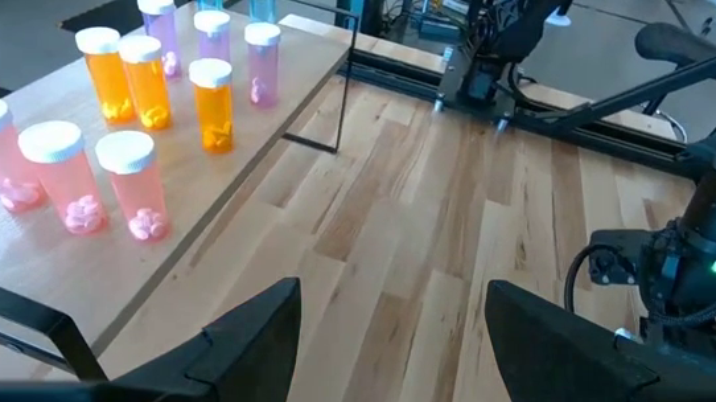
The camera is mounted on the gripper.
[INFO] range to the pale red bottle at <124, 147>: 21 cm
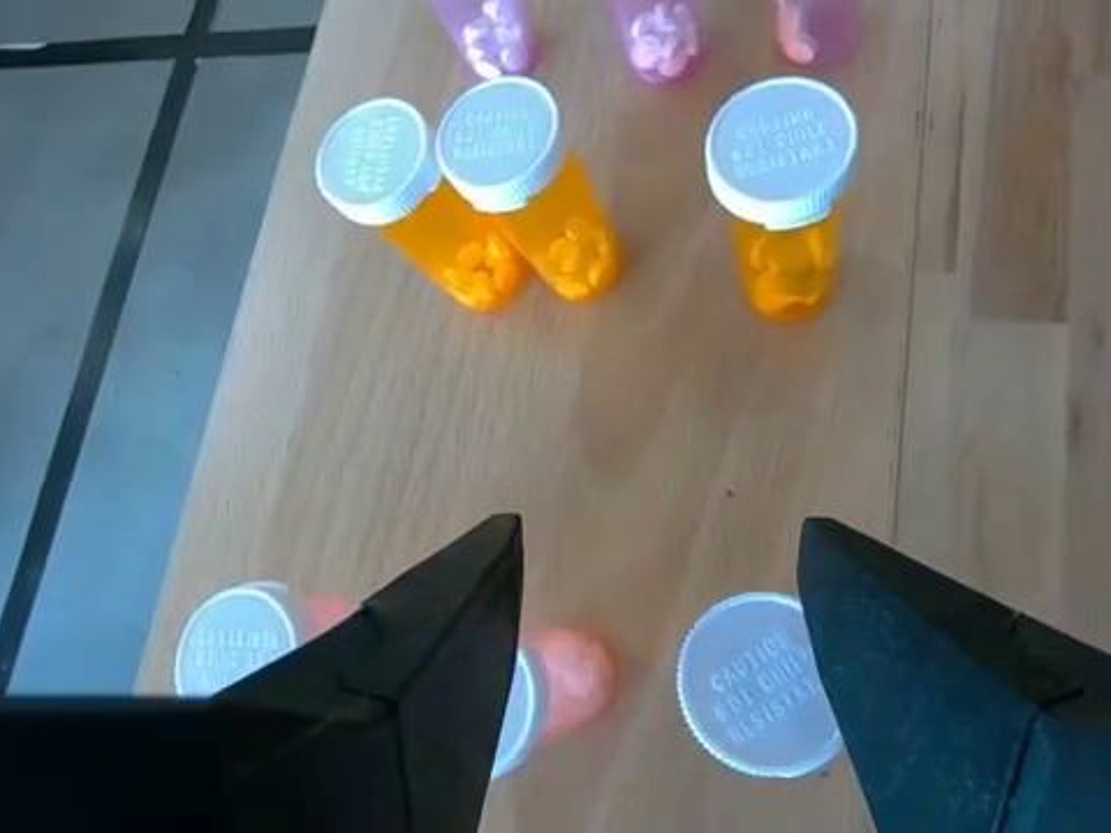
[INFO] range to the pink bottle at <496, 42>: 21 cm
